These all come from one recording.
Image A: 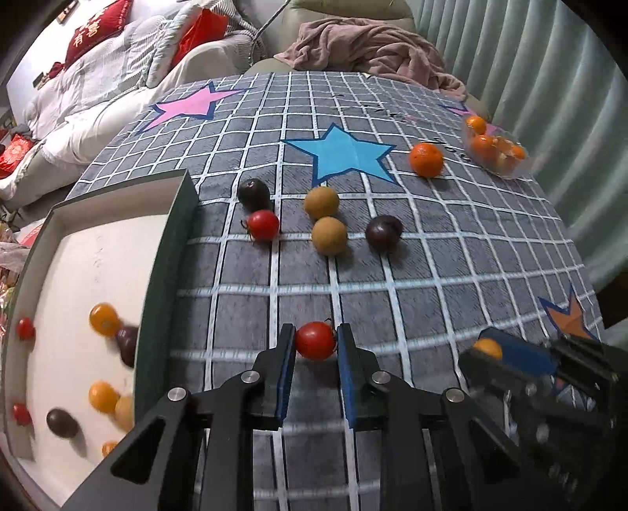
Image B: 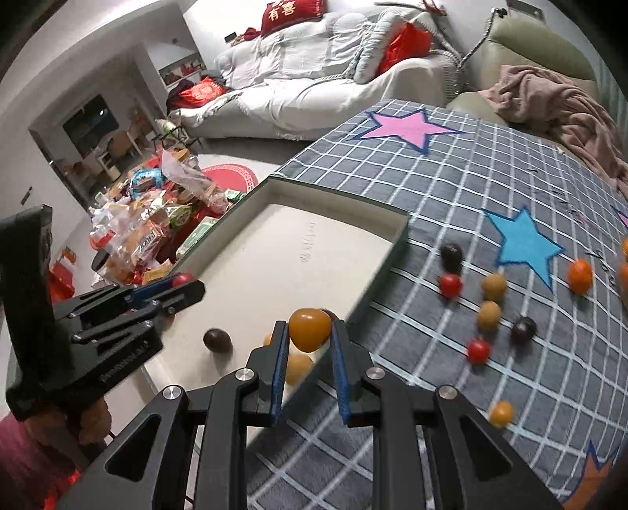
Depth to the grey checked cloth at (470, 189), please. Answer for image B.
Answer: 265 mm.
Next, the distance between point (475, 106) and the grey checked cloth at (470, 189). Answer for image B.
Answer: 638 mm.
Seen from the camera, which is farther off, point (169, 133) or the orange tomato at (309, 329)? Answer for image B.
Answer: Point (169, 133).
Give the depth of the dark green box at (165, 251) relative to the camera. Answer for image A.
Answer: 134 mm.
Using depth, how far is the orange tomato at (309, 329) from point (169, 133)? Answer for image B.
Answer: 2645 mm.
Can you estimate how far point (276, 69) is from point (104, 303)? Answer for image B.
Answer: 2181 mm.
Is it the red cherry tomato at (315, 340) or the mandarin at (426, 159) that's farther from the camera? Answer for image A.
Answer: The mandarin.
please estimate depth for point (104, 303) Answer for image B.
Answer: 138 mm.
